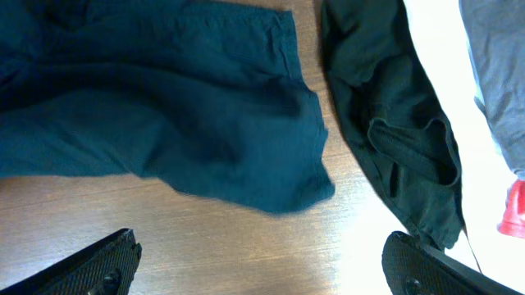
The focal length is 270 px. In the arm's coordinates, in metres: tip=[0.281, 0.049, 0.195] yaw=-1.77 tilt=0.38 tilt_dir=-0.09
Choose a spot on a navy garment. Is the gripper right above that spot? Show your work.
Navy garment: at (394, 122)
Going straight down, the gripper lands at: (269, 171)
Offset right in the picture ~ 0.126 m
Offset up in the picture ~ 0.050 m
Picture right, in the arm's axes = (cos(yaw), sin(yaw)) = (cos(-1.77), sin(-1.77)) = (-0.198, -0.980)
Picture up, in the arm's axes = (-sin(yaw), cos(yaw)) = (0.980, -0.198)
Move = offset right * picture right + offset up * picture up = 0.126 * (-0.198, -0.980) + 0.050 * (0.980, -0.198) = (0.024, -0.133) m
Goal = tip + move = (0.281, 0.049) + (0.024, -0.133) = (0.305, -0.084) m
Length of the move = sqrt(0.024**2 + (-0.133)**2) = 0.135 m
Lined up (within 0.02 m)? 0.135 >= 0.02, so no
